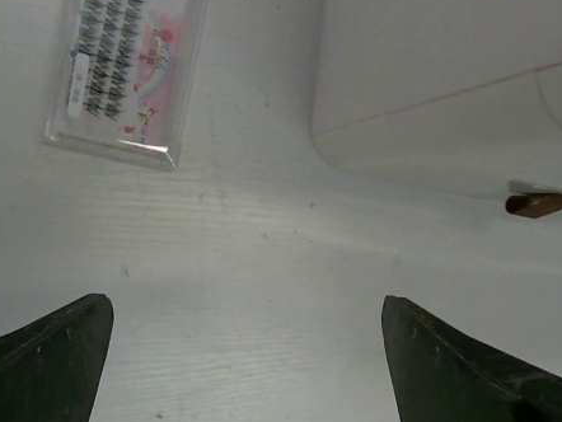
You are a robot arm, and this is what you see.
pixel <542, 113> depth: 15.8 cm
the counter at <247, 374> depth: 27.9 cm
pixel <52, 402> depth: 10.6 cm
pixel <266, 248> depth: 28.4 cm
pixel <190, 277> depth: 26.7 cm
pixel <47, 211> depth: 24.0 cm
